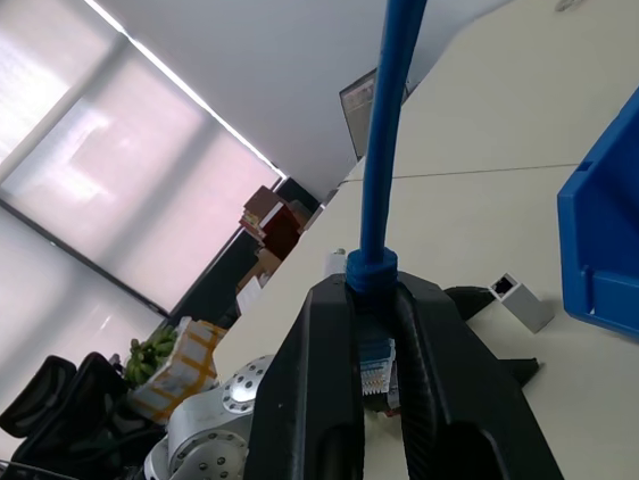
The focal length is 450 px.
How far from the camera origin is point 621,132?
0.705 feet

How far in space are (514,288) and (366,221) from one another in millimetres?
192

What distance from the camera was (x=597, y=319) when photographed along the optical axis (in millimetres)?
198

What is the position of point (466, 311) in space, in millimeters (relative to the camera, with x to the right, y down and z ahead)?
(104, 50, 316)

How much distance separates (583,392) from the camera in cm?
22.2

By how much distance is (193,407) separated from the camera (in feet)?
1.007

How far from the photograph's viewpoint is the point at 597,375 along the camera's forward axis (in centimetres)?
22.2

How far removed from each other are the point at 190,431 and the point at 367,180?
0.265m

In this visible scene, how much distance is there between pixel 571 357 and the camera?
24.1cm

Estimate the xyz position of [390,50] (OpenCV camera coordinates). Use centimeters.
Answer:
(1.0, -2.7, 6.4)

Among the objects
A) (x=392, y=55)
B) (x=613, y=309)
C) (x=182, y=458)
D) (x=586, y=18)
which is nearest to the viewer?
(x=392, y=55)

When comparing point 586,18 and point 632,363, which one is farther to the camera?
point 586,18

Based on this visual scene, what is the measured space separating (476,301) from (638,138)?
0.465 ft

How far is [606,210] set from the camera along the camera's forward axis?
0.690ft

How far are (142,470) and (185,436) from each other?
6.0 centimetres

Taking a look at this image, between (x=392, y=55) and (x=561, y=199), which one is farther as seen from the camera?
(x=561, y=199)

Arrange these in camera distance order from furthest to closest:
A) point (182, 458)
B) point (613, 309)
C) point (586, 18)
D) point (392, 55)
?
point (586, 18) > point (182, 458) > point (613, 309) > point (392, 55)

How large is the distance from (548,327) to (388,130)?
24.3 cm

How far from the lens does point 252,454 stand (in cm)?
5.7

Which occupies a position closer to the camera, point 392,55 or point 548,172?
point 392,55

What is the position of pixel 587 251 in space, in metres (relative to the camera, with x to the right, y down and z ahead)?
(0.124, 0.006, 0.205)

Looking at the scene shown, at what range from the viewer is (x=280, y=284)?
2.298ft

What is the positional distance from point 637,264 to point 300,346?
0.706ft
